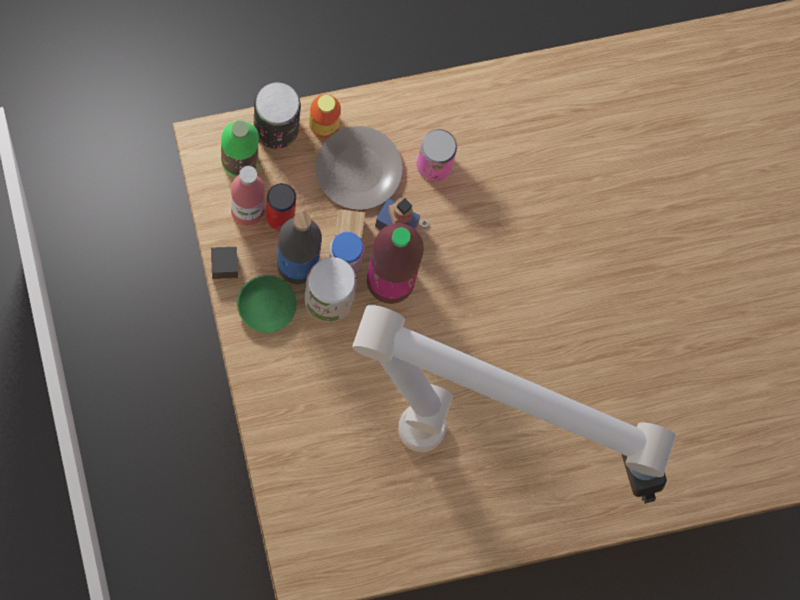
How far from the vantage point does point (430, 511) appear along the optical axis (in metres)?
4.941

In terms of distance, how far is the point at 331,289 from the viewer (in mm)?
4875

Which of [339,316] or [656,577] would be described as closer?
[339,316]

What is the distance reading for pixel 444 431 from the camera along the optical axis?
4.943 metres

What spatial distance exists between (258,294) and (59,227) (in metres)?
0.834

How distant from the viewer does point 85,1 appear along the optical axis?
5823mm

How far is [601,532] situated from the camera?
4.951 m

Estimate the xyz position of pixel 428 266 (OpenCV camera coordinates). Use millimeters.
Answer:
(52, -61, 5048)

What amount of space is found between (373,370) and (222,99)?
3.338 ft

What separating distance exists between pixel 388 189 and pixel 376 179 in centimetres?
3.2

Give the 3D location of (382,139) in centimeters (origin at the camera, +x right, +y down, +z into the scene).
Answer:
(-3.2, -29.5, 508.6)

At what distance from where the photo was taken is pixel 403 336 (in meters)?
4.383

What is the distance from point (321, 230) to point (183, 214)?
74.2 centimetres

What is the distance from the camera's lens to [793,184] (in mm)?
5129

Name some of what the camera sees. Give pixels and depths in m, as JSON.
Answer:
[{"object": "bottle", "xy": [239, 147], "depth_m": 4.917}]

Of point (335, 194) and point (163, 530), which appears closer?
point (335, 194)

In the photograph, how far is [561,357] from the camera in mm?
5023
